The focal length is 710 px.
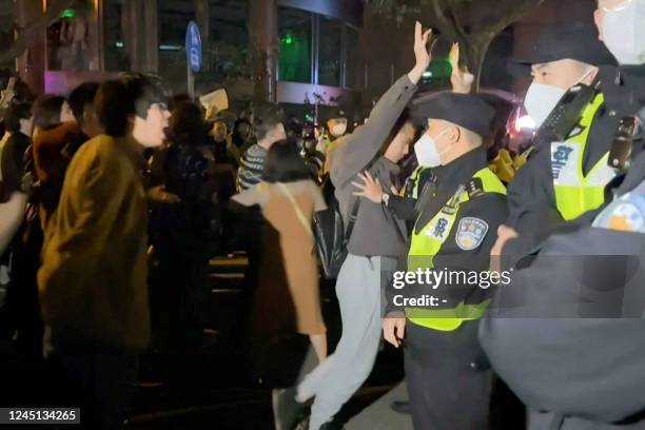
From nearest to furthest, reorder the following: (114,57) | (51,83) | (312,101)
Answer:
(312,101) < (51,83) < (114,57)

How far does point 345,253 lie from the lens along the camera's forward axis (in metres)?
3.05

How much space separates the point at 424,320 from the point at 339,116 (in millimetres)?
2681

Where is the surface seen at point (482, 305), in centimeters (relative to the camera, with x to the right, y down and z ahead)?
(48, 27, 216)

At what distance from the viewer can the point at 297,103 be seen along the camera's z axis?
23.6ft

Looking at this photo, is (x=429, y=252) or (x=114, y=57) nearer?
(x=429, y=252)

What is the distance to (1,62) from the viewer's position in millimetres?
7723

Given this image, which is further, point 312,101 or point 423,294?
point 312,101

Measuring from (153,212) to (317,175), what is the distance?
932 millimetres

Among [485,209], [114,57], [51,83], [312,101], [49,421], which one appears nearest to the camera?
[485,209]

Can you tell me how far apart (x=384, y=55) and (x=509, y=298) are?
7.95 feet

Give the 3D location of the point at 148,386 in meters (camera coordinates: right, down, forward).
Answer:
(-0.97, 0.95, 3.94)

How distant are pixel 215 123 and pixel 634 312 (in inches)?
174

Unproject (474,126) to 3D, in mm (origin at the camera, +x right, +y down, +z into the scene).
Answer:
(522, -302, 2438)

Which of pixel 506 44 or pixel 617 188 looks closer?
pixel 617 188

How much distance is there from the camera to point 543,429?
1105 mm

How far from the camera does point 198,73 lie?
25.9 feet

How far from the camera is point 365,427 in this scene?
3475mm

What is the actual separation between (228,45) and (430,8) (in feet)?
26.9

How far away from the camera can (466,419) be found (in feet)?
8.02

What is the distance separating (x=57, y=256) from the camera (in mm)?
2408

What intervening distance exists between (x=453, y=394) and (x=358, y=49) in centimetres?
206

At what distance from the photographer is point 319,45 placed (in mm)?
5910
